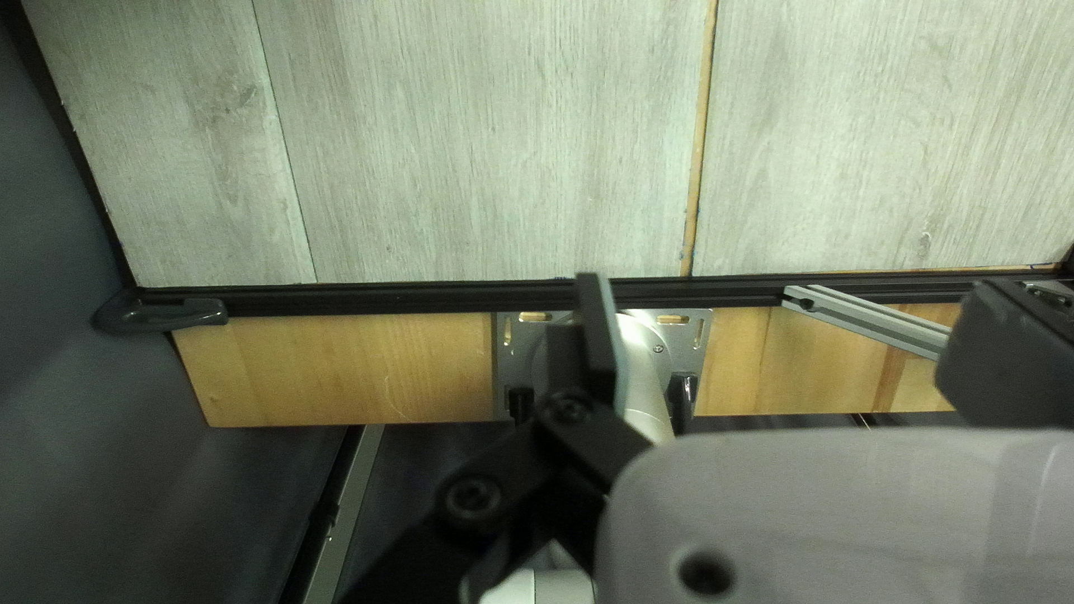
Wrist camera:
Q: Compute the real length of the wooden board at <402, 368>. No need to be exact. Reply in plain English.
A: 28 centimetres.
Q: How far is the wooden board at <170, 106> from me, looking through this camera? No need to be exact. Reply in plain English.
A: Its depth is about 44 centimetres.
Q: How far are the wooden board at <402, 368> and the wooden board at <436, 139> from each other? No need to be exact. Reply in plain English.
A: Just about 22 centimetres.
